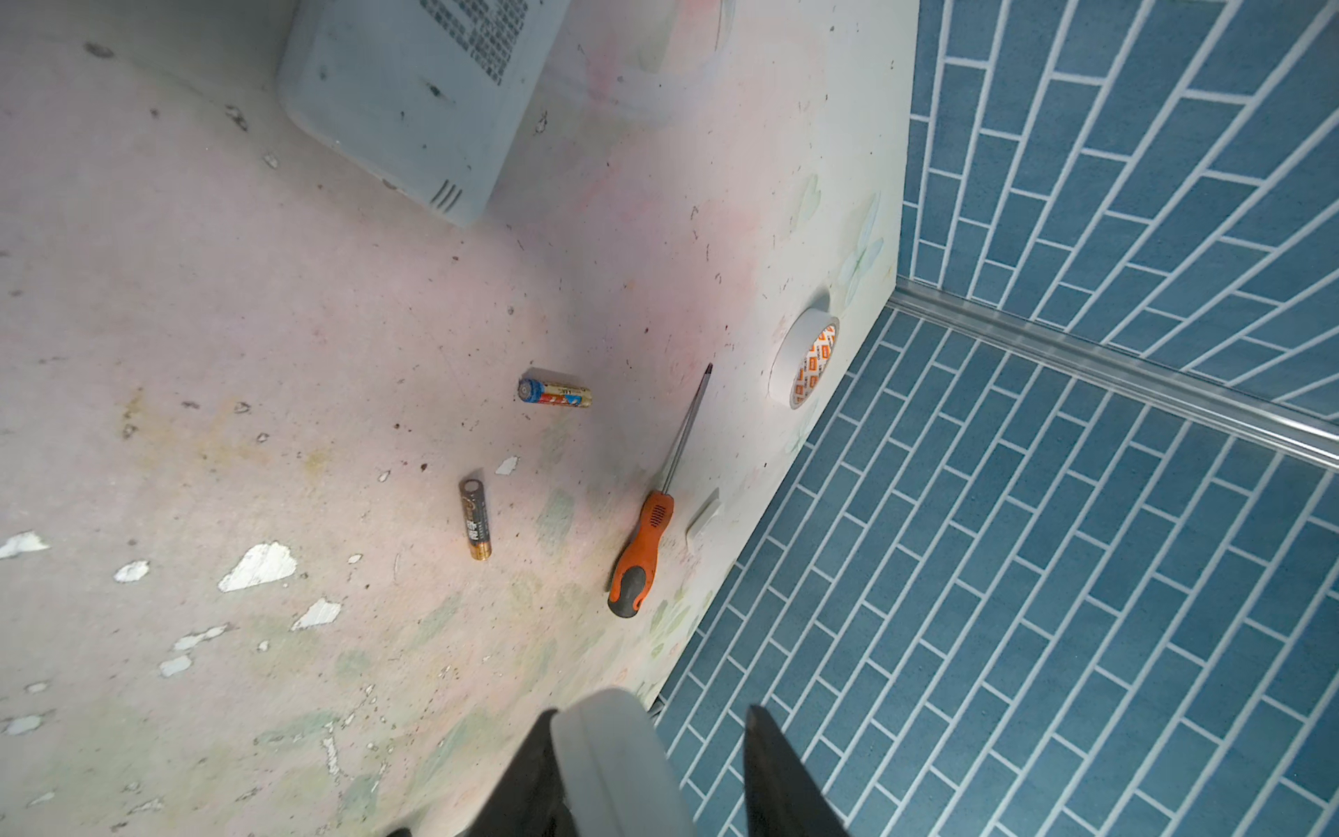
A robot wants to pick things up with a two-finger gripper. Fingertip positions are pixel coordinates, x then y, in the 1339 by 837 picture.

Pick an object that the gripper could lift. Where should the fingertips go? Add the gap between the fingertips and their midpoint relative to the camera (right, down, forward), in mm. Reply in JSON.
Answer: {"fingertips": [[545, 419], [566, 358]], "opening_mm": 31, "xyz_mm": [-48, -31, 233]}

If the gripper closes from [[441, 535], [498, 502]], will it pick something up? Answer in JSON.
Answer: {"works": true}

